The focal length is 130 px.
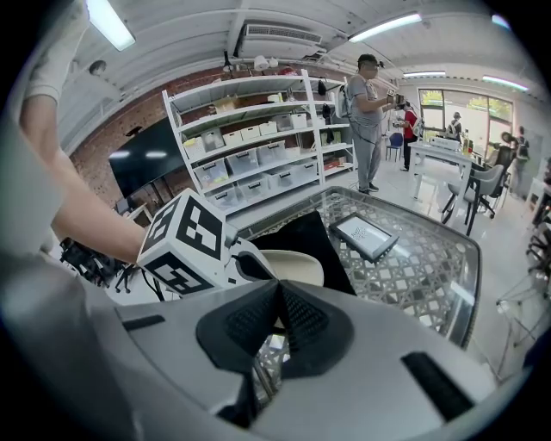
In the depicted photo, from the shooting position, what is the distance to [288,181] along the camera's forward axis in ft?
6.698

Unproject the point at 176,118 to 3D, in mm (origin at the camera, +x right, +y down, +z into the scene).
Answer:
(-1525, -1452, 1327)

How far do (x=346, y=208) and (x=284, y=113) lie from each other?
8.215 ft

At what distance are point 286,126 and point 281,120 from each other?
0.387 feet

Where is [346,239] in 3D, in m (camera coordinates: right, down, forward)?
(0.170, 0.057, 0.308)

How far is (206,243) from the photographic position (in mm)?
110

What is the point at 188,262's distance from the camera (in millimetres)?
85

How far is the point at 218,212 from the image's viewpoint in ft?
0.480

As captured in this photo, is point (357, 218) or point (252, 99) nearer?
point (357, 218)

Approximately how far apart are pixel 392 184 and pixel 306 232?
2547 mm

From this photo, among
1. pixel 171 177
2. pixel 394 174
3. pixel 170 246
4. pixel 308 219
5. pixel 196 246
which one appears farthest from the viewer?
pixel 394 174

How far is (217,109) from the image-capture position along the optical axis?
50.60 inches

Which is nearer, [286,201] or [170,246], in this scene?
[170,246]

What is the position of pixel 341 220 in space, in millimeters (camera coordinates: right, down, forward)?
(180, 13, 360)

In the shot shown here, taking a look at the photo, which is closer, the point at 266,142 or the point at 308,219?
the point at 308,219

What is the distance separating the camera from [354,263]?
10.44 inches

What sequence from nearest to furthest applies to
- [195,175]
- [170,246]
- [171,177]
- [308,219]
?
[170,246] → [308,219] → [195,175] → [171,177]

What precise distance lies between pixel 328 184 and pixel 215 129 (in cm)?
198.6

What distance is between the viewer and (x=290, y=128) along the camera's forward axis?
5.677 feet

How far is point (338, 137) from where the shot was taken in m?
2.382

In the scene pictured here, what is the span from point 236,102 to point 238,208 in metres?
1.554

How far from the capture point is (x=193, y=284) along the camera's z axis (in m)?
0.099

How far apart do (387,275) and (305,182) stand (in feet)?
6.997
